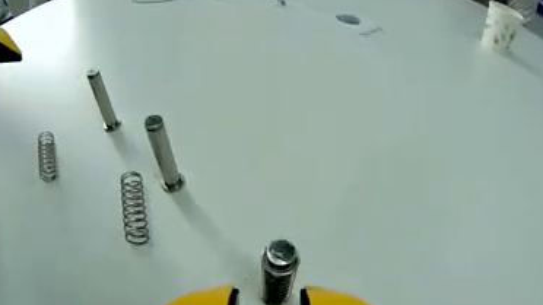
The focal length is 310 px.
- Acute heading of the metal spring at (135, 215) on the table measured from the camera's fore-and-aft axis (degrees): 21
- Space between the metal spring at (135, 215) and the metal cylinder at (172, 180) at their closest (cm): 1.3
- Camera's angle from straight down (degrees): 44
